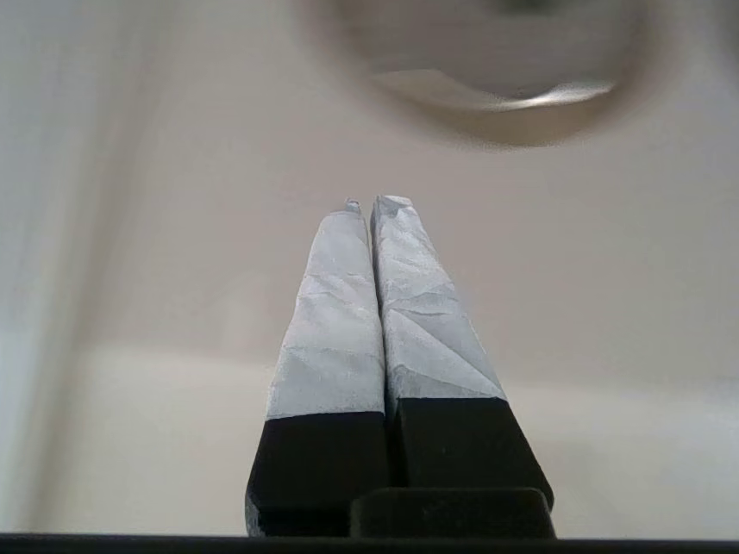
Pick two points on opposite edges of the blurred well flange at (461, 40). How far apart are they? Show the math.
True size ≈ 25.3 cm
Edges: (342, 40), (645, 40)
Size in the image = 645 - 342 = 303 px
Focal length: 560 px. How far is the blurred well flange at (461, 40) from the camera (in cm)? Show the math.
Distance = focal length * true size / size in the image = 560 * 25.3 / 303 = 46.8 cm
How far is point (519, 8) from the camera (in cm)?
47.2
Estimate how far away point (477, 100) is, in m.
0.44
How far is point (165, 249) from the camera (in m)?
0.39
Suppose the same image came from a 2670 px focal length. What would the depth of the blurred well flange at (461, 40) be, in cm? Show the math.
Distance = focal length * true size / size in the image = 2670 * 25.3 / 303 = 222.9 cm
